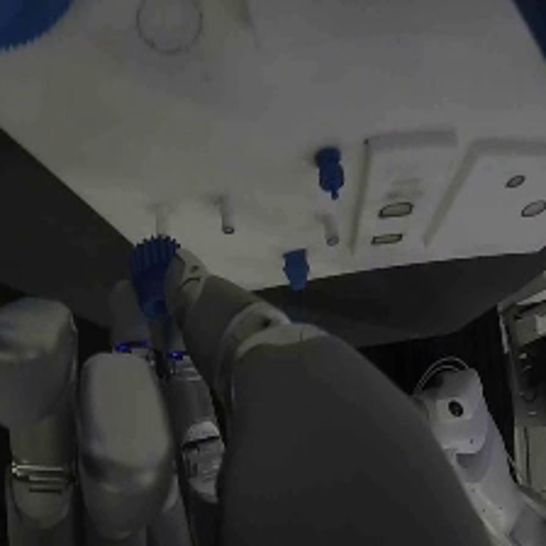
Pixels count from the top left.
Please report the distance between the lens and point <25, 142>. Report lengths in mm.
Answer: Maybe 130 mm.
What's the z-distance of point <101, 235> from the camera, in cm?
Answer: 21.5 cm from the camera.
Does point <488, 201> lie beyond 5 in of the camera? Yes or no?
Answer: Yes.
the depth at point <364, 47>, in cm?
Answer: Close to 12.8 cm.
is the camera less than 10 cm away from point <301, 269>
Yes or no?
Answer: No.
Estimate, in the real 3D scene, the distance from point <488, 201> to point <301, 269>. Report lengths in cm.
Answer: Close to 15.4 cm.
